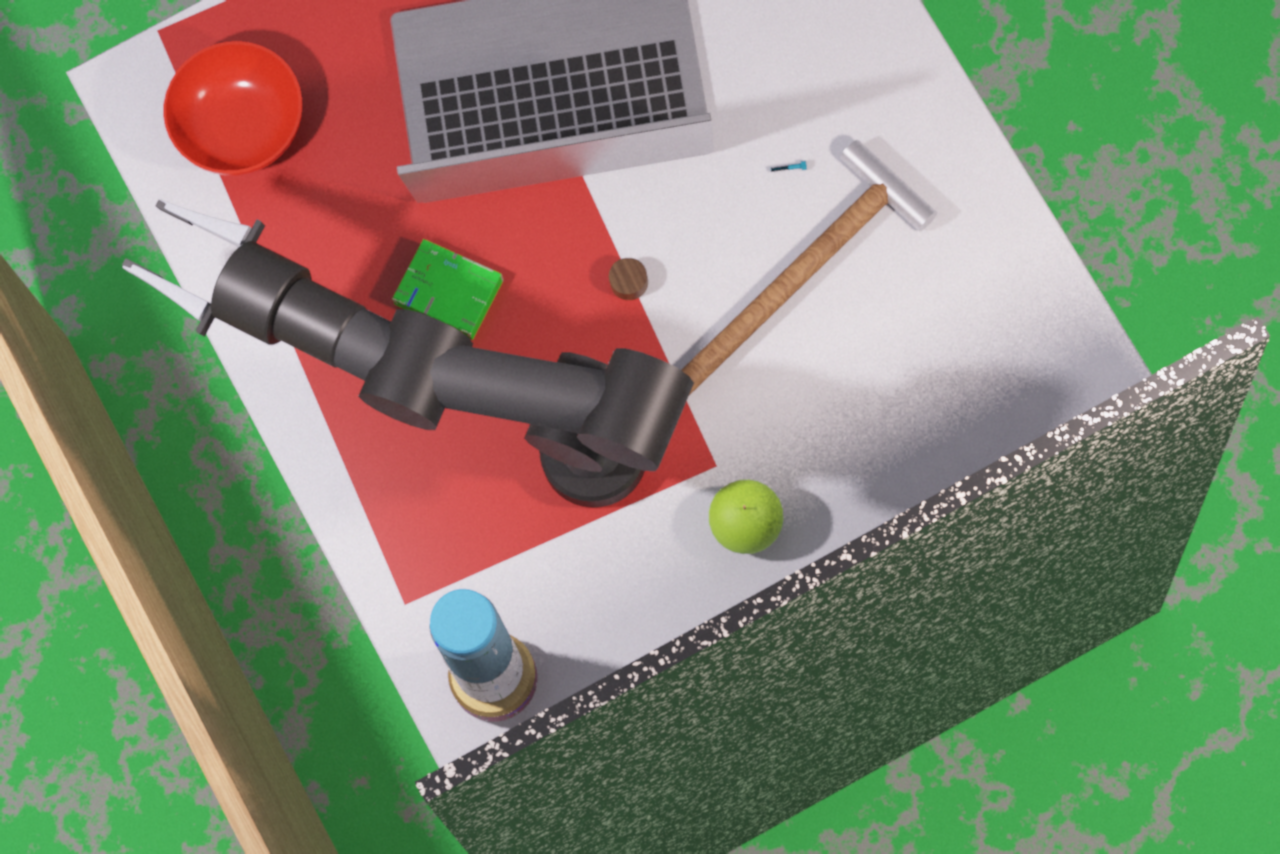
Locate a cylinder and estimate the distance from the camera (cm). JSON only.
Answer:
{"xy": [628, 278], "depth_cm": 342.3}

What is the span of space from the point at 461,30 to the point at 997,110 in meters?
0.939

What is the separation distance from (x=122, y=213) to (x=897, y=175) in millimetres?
1218

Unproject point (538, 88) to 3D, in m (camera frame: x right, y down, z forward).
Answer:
(-0.103, -0.344, 3.492)

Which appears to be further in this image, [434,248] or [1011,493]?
[434,248]

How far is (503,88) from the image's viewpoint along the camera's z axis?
11.464ft

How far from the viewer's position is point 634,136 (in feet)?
10.814

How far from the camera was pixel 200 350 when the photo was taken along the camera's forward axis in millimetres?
4206

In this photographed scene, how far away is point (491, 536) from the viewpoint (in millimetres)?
3388

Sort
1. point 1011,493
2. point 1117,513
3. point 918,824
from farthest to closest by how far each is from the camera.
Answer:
point 918,824, point 1117,513, point 1011,493

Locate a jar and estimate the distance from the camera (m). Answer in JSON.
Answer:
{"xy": [470, 636], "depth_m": 3.058}

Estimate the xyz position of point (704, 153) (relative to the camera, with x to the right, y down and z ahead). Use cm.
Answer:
(6.5, -27.6, 346.4)

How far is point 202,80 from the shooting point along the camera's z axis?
138.22 inches

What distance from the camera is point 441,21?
138.52 inches

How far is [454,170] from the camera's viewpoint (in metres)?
3.317

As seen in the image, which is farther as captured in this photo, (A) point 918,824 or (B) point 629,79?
(A) point 918,824

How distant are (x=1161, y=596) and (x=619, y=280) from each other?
0.876 m

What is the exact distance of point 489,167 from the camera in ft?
10.936

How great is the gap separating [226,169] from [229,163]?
0.047 ft
